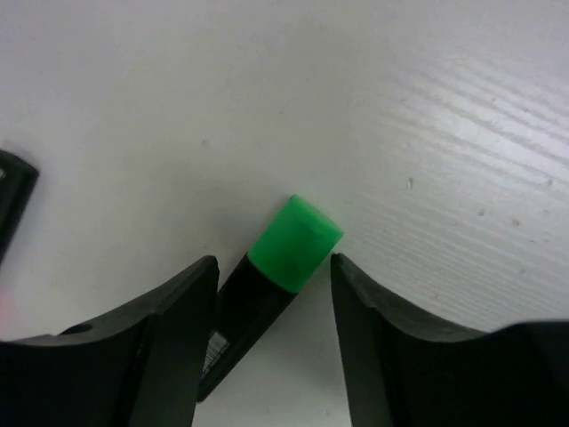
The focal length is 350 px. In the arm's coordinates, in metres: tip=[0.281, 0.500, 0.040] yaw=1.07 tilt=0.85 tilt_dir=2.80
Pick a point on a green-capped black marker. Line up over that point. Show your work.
Green-capped black marker: at (299, 239)
Spot straight below the gripper: (273, 261)
Offset right in the image: about 0.013 m
Offset up in the image: about 0.010 m
Image right, in the arm's axes = (cos(yaw), sin(yaw)) = (cos(1.07), sin(1.07)) = (0.480, 0.877)
Image up, in the arm's axes = (-sin(yaw), cos(yaw)) = (-0.877, 0.480)
Move = offset right * image right + offset up * image up = 0.013 * (0.480, 0.877) + 0.010 * (-0.877, 0.480) = (-0.003, 0.016) m
Target = tip + move = (0.281, 0.500) + (-0.003, 0.016) = (0.278, 0.516) m
Length of the move = sqrt((-0.003)^2 + 0.016^2) = 0.016 m
Already lined up (within 0.02 m)? 0.016 < 0.02, so yes
